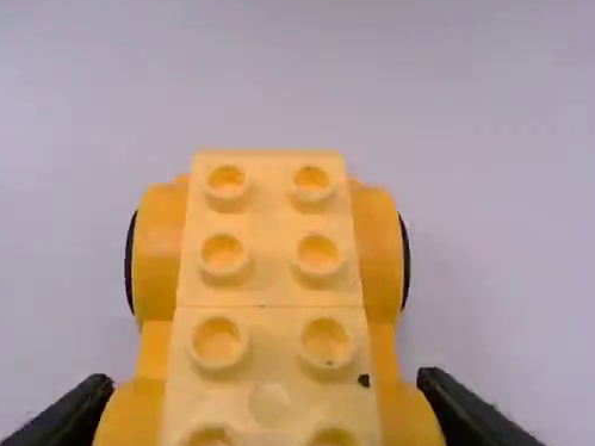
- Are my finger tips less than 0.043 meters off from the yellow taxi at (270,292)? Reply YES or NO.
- YES
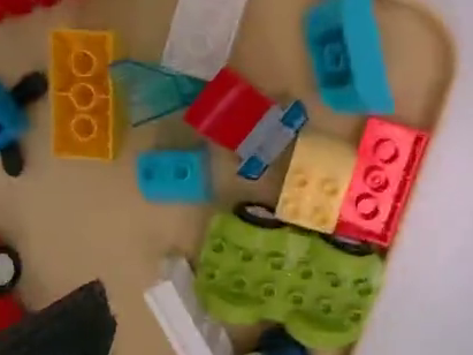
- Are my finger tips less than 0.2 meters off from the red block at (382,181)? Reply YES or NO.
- YES
